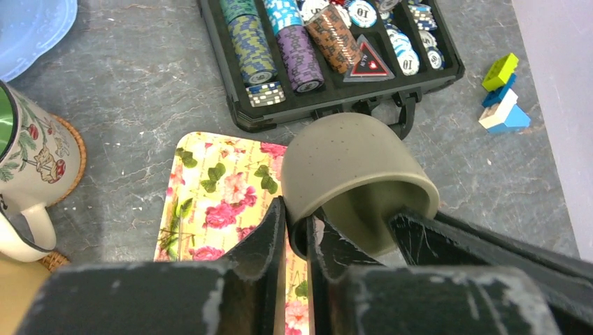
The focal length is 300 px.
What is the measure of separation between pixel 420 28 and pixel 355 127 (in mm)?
372

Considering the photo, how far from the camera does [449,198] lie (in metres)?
0.435

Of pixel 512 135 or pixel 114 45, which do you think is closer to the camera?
pixel 114 45

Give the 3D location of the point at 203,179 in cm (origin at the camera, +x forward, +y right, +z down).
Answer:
(34.0, -11.0, 1.3)

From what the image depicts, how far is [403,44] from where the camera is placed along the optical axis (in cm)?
40.8

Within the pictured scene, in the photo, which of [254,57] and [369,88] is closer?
[254,57]

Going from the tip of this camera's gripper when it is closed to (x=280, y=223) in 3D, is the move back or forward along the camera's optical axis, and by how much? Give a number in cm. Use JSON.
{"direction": "back", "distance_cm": 3.8}

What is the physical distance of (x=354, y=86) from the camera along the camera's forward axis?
1.214 feet

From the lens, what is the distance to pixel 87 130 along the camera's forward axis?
1.052 ft

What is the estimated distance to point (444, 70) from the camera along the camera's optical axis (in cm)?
41.8

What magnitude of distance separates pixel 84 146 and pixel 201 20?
0.678ft

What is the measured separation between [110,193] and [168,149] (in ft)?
0.244

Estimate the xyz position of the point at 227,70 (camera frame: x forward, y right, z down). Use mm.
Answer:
(329, -80, -108)

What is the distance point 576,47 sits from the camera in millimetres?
517

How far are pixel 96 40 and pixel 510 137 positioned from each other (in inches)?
23.96

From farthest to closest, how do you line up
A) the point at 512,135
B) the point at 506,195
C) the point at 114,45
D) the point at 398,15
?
the point at 512,135
the point at 506,195
the point at 398,15
the point at 114,45

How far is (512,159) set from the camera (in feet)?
1.600

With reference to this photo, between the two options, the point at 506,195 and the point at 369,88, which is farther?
the point at 506,195

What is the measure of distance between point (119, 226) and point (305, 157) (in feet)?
0.884

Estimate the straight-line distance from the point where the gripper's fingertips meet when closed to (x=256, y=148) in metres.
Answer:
0.220

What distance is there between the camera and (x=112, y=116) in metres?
0.331

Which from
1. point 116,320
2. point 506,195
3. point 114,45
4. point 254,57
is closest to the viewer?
point 116,320

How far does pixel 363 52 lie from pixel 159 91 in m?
0.253

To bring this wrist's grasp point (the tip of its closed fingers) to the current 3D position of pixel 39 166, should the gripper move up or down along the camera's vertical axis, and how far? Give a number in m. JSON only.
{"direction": "up", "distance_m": 0.020}

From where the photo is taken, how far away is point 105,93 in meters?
0.334

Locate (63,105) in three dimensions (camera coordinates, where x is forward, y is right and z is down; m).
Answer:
(0.319, -0.254, -0.068)

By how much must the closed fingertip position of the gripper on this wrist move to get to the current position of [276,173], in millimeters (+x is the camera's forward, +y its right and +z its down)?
(216, -28, -13)
